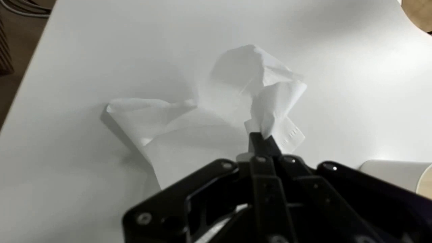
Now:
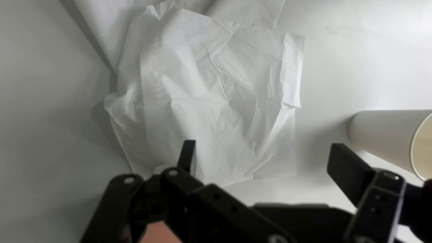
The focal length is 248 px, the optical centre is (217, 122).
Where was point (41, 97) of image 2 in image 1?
[103, 209]
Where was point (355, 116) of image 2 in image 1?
[363, 167]
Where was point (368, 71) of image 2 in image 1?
[365, 127]
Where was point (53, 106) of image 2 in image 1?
[113, 214]
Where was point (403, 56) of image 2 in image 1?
[392, 109]
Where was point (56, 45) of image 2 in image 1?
[111, 164]
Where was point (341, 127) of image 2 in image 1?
hidden
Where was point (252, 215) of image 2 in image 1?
on the gripper
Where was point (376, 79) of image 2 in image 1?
[373, 133]
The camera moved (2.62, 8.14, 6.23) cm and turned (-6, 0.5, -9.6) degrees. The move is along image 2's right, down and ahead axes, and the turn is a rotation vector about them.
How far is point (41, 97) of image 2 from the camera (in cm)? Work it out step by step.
Same point in image 1: (103, 209)
Lens distortion: small
Corrected for the turn = (103, 209) rotated by (6, -0.5, 9.6) degrees = (93, 162)
Shift in y = 162 - 97 = 65 px
Pixels from centre = 162 - 122 = 40 px
Depth = (focal length · move down - pixels from centre · move ahead) / shift = (248 · 8.14 - 40 · 6.23) / 65 = (2018.72 - 249.2) / 65 = 1769.52 / 65 = 27.2 cm
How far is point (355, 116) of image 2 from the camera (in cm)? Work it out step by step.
Same point in image 1: (363, 167)
Lens distortion: small
Corrected for the turn = (363, 167) rotated by (6, -0.5, 9.6) degrees = (350, 163)
Shift in y = 163 - 116 = 47 px
Pixels from centre = 163 - 122 = 41 px
Depth = (focal length · move down - pixels from centre · move ahead) / shift = (248 · 8.14 - 41 · 6.23) / 47 = (2018.72 - 255.43) / 47 = 1763.29 / 47 = 37.5 cm
